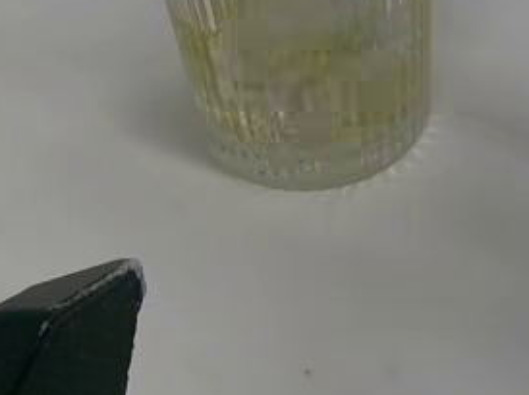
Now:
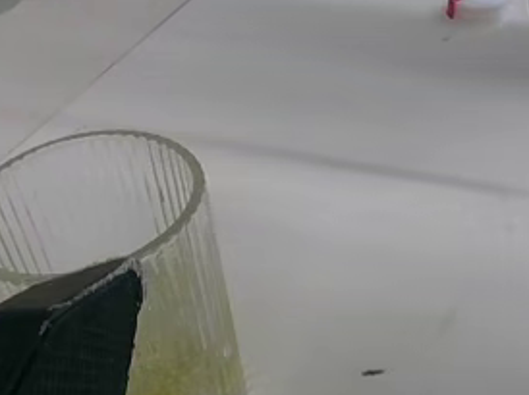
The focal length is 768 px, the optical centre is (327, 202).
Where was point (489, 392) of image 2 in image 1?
out of view
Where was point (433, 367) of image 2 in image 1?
out of view
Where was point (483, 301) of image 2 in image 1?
out of view
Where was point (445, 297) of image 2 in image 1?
out of view
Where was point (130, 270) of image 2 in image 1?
on the gripper
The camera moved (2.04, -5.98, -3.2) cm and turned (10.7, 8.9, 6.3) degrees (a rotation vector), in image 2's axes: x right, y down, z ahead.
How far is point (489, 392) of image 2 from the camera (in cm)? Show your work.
Same point in image 1: out of view, so can't triangulate
Depth ≈ 25.9 cm
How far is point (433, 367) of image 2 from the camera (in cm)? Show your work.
Same point in image 1: out of view, so can't triangulate
Depth ≈ 27.0 cm
